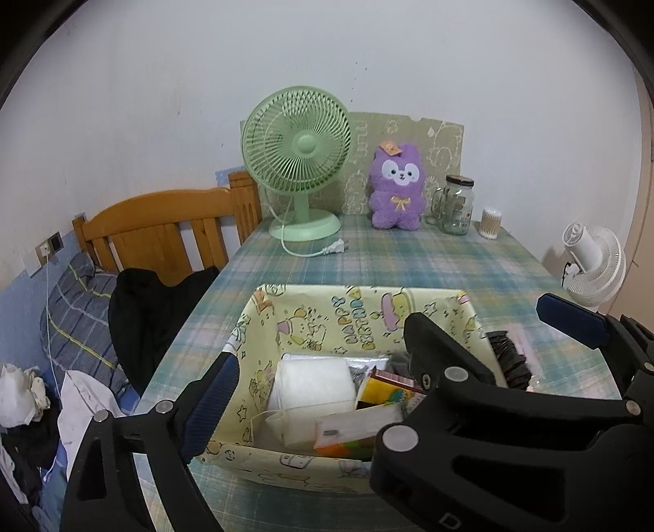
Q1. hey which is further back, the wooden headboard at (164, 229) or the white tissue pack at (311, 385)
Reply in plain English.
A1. Farther: the wooden headboard

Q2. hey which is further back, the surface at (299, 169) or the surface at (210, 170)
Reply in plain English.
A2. Farther: the surface at (210, 170)

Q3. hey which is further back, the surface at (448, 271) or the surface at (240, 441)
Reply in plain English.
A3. Farther: the surface at (448, 271)

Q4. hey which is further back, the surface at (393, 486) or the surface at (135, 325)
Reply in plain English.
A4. Farther: the surface at (135, 325)

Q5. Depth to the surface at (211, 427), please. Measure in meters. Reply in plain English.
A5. Looks like 0.075 m.

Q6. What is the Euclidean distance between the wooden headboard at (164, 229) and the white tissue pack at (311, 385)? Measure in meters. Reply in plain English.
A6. ~0.766 m

